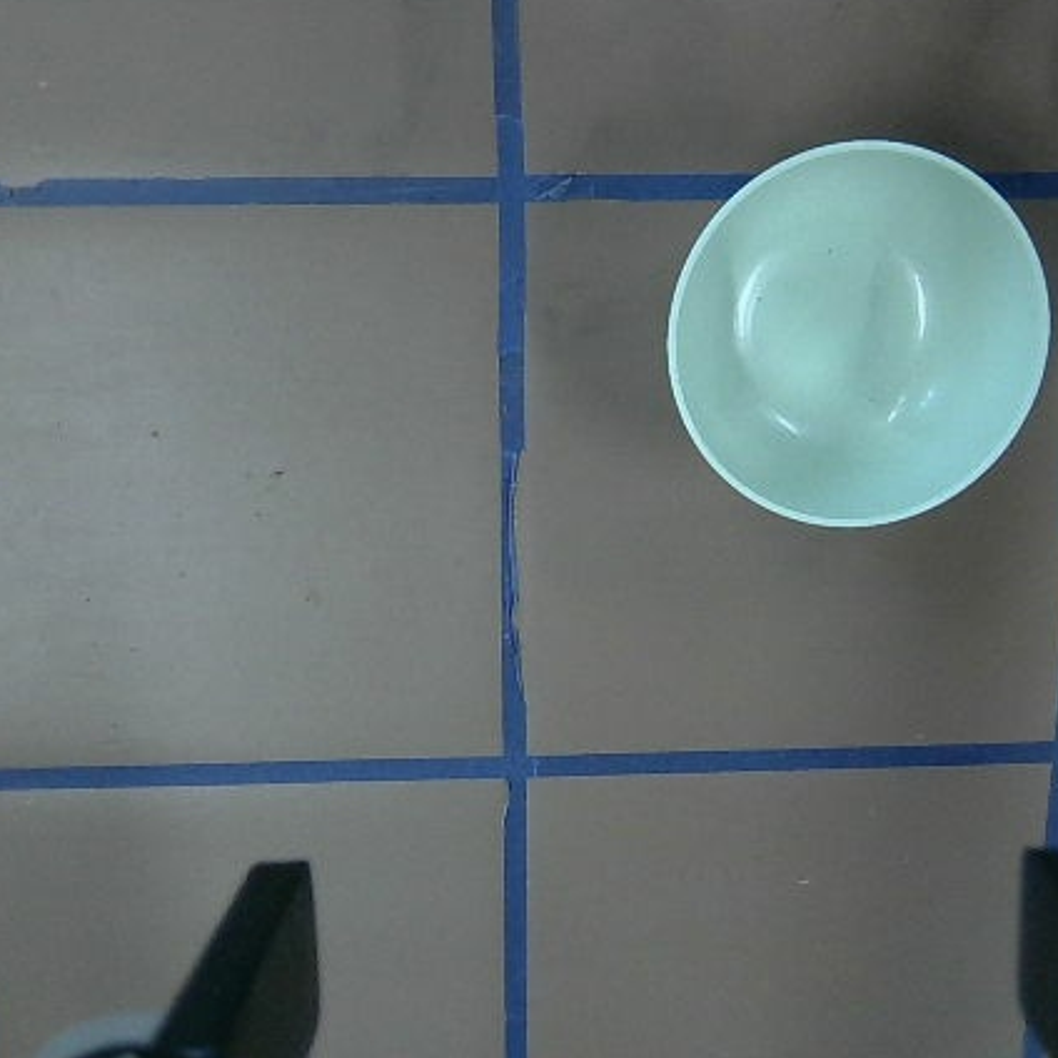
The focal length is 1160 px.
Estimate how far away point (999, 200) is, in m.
0.40
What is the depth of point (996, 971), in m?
0.53
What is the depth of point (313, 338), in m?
0.45
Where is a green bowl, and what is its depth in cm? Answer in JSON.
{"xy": [859, 318], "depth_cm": 45.7}
